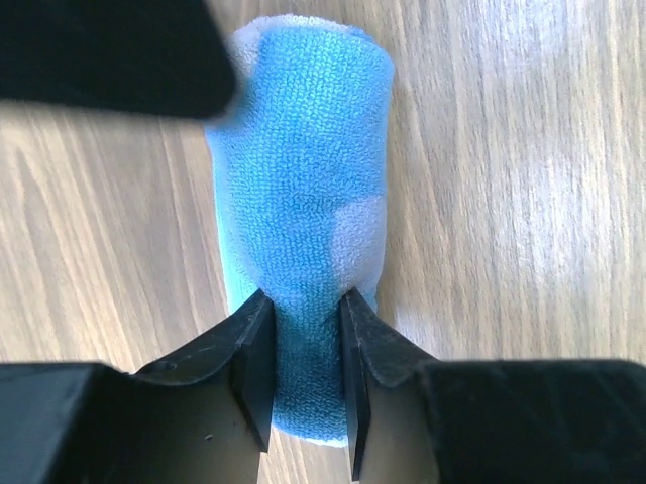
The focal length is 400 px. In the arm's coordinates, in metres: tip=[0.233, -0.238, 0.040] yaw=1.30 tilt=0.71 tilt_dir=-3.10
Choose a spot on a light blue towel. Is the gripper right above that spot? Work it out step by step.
Light blue towel: at (299, 150)
Going straight down, the gripper lands at: (310, 290)
Gap right in the picture ≈ 0.005 m (measured parallel to the ground, though from here the point appears left of the landing spot)
Gap up in the picture ≈ 0.051 m
Picture right, in the arm's axes = (cos(yaw), sin(yaw)) = (cos(1.30), sin(1.30)) = (0.267, 0.964)
Picture up, in the arm's axes = (-sin(yaw), cos(yaw)) = (-0.964, 0.267)
Move = gap right × picture right + gap up × picture up = 0.005 × (0.267, 0.964) + 0.051 × (-0.964, 0.267) = (-0.048, 0.018) m
Goal = tip + move = (0.233, -0.238) + (-0.048, 0.018) = (0.185, -0.220) m
Length of the move = √((-0.048)² + 0.018²) = 0.051 m
Lined up (within 0.02 m)? 0.051 ≥ 0.02, so no
